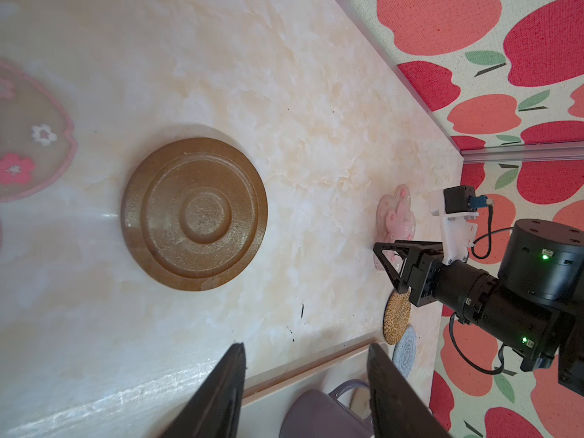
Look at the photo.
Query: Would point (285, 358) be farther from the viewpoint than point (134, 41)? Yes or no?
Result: Yes.
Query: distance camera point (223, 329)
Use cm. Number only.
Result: 22.5
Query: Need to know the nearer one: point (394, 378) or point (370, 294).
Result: point (394, 378)
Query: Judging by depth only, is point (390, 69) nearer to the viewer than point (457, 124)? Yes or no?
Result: Yes.
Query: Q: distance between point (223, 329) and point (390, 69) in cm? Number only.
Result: 40.1
